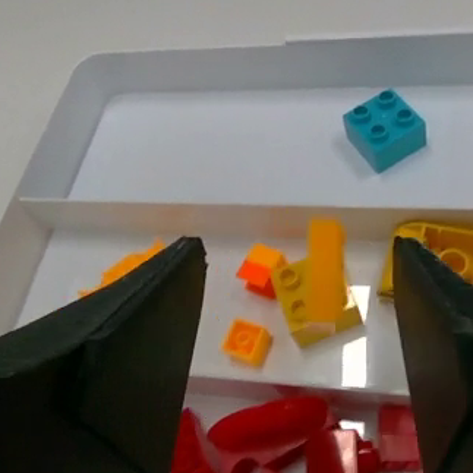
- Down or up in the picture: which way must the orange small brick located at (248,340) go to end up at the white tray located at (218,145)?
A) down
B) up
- B)
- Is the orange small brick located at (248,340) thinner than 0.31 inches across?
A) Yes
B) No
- B)
